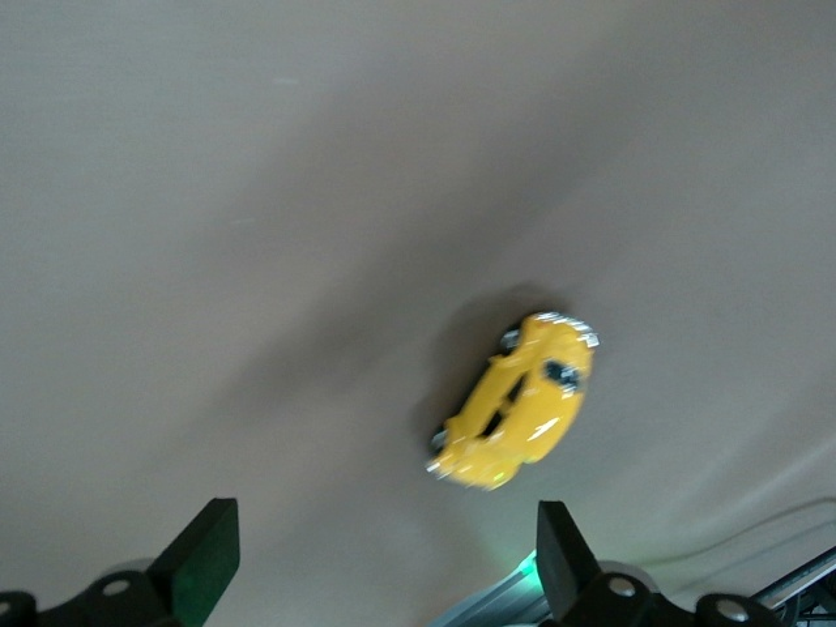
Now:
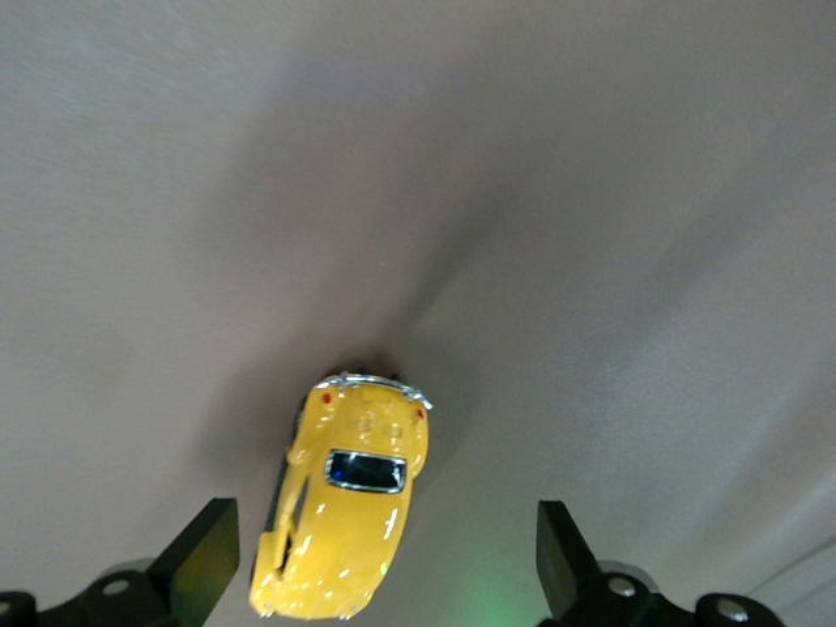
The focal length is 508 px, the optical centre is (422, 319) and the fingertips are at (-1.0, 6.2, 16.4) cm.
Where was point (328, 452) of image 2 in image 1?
[541, 360]
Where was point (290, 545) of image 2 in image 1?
[502, 417]
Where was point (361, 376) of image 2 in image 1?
[557, 317]
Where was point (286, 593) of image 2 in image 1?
[476, 454]
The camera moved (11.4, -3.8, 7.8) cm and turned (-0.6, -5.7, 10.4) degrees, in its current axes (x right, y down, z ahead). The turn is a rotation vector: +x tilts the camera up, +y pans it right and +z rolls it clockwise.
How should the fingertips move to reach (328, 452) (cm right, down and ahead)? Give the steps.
In image 1: (541, 360)
Lens distortion: small
Corrected for the turn = (541, 360) rotated by (0.6, 5.7, -10.4) degrees = (601, 328)
Parallax in x = 601 - 328 = 273 px
Pixels from centre = 601 - 422 = 179 px
Depth = (focal length × move right - pixels from centre × move ahead) / parallax = (508 × 11.4 - 179 × 7.8) / 273 = (5791.2 - 1396.2) / 273 = 4395 / 273 = 16.1 cm
Right of the camera = (x - centre x) × depth / focal length = (328 - 422) × 16.1 / 508 = -3.0 cm
Down from the camera = (y - centre y) × depth / focal length = (452 - 319) × 16.1 / 508 = 4.2 cm
From the fingertips = (right, down, depth) - fingertips = (-3.0, 4.2, 16.1) - (-1.0, 6.2, 16.4) = (-2.0, -2.0, -0.3) cm
Would the fingertips close on that exact spot? no
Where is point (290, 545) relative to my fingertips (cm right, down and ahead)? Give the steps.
In image 1: (502, 417)
Lens distortion: small
Corrected for the turn = (502, 417) rotated by (0.6, 5.7, -10.4) degrees = (571, 393)
Parallax in x = 571 - 290 = 281 px
Pixels from centre = 571 - 422 = 149 px
Depth = (focal length × move right - pixels from centre × move ahead) / parallax = (508 × 11.4 - 149 × 7.8) / 281 = (5791.2 - 1162.2) / 281 = 4629 / 281 = 16.5 cm
Right of the camera = (x - centre x) × depth / focal length = (290 - 422) × 16.5 / 508 = -4.3 cm
Down from the camera = (y - centre y) × depth / focal length = (545 - 319) × 16.5 / 508 = 7.3 cm
From the fingertips = (right, down, depth) - fingertips = (-4.3, 7.3, 16.5) - (-1.0, 6.2, 16.4) = (-3.3, 1.1, 0.1) cm
Would the fingertips close on that exact spot? maybe
